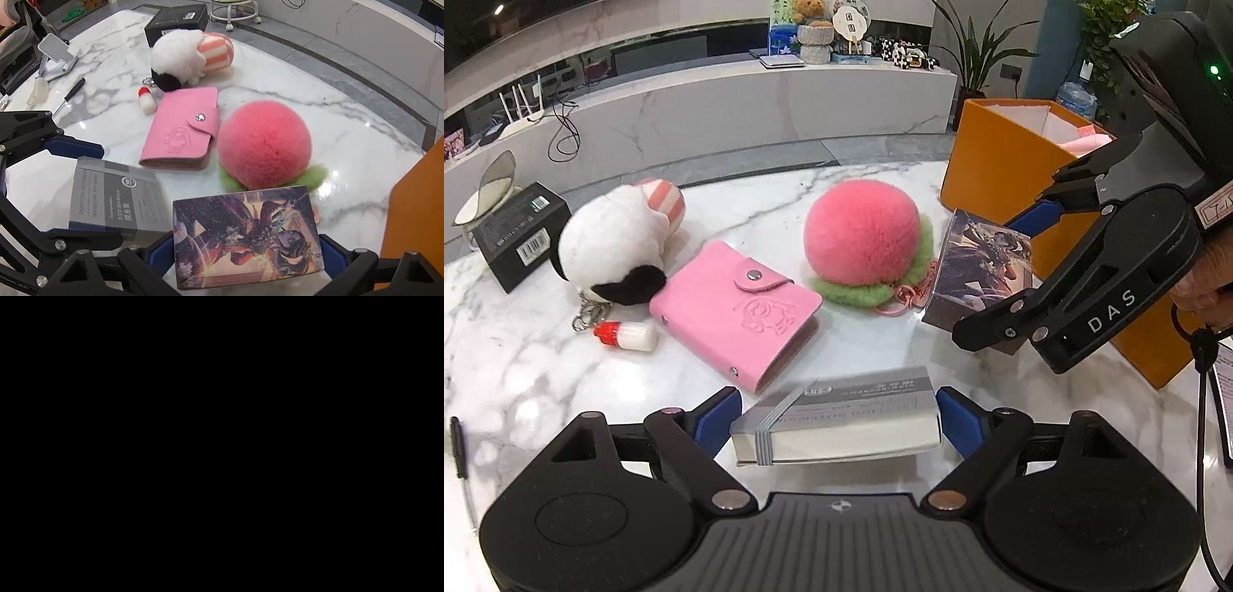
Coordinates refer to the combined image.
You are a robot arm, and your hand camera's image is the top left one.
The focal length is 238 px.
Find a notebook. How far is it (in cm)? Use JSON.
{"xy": [117, 201], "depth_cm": 16.1}
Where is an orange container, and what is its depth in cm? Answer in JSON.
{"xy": [433, 195], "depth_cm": 14.2}
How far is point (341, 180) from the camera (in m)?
0.239
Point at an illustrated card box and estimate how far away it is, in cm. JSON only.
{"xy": [250, 239], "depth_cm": 11.7}
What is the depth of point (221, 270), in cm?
11.1
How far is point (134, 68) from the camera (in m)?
0.337
